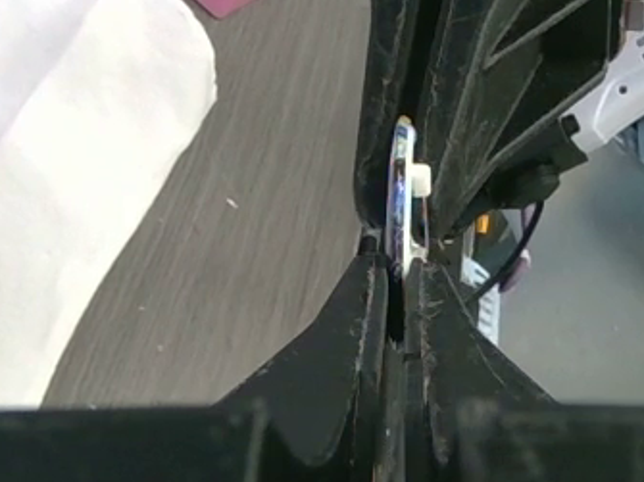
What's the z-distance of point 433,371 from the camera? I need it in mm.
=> 90 millimetres.
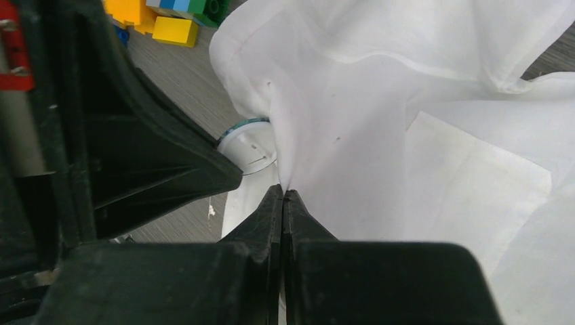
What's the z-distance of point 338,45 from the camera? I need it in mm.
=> 236 millimetres.
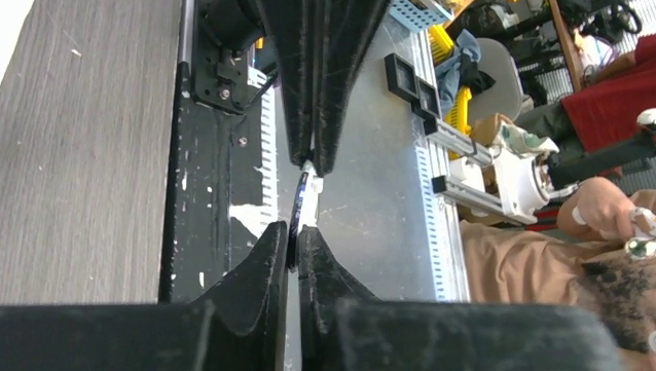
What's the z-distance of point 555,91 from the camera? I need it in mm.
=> 3641 millimetres.
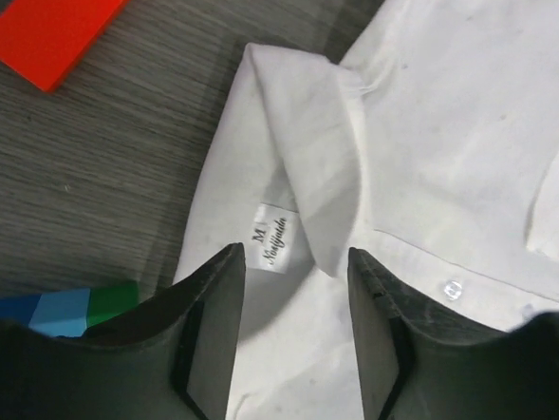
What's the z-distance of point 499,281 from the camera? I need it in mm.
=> 274 millimetres.
